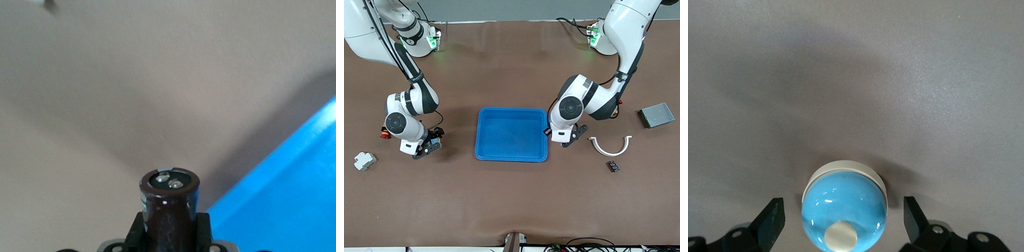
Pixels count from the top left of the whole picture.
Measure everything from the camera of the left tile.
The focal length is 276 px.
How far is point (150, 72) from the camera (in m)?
0.215
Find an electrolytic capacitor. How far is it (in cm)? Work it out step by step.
Position in the image: (169, 227)
Opposite edges: (147, 234), (195, 234)
Apparent size = 195 - 147 = 48 px
True size ≈ 2.4 cm
Depth = focal length * true size / apparent size = 276 * 2.4 / 48 = 13.8 cm
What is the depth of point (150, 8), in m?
0.202
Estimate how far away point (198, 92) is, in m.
0.213
